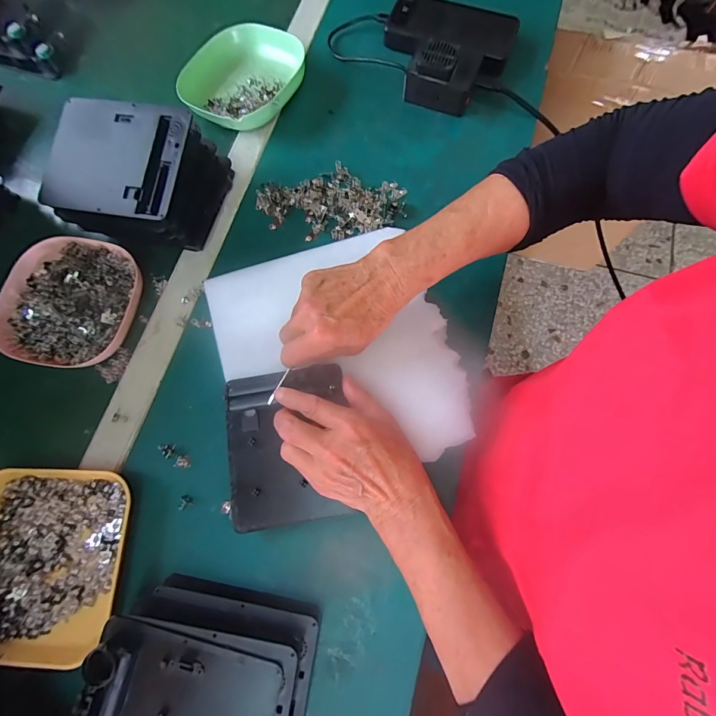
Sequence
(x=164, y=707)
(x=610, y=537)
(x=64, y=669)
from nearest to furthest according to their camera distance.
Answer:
(x=610, y=537) < (x=164, y=707) < (x=64, y=669)

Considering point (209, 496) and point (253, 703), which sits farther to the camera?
point (209, 496)

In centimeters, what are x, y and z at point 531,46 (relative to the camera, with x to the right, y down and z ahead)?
(22.5, -40.4, 46.7)

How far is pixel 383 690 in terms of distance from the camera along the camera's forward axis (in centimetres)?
28.2

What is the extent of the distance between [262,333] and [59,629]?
0.297 meters

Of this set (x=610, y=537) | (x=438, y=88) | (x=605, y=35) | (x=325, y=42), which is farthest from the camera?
(x=605, y=35)

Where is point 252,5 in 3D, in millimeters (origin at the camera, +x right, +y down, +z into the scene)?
(-147, -493, 504)

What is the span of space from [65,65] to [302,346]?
0.531m

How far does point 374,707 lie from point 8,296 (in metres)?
0.505

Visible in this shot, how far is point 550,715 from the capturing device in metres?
0.213

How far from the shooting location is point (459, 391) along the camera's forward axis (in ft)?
1.102

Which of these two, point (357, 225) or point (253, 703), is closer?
point (253, 703)

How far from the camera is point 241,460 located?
323mm

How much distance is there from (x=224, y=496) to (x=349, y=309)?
20.4cm

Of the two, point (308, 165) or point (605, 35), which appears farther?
point (605, 35)

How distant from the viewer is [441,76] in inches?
15.92

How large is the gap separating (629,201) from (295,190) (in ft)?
1.032

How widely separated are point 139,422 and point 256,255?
0.666 ft

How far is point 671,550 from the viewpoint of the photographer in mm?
174

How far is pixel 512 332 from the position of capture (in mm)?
1118

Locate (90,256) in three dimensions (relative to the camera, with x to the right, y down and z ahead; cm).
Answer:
(-28.1, -10.6, 37.9)

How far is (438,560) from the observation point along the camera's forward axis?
25.9 cm

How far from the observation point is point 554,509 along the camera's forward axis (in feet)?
0.773
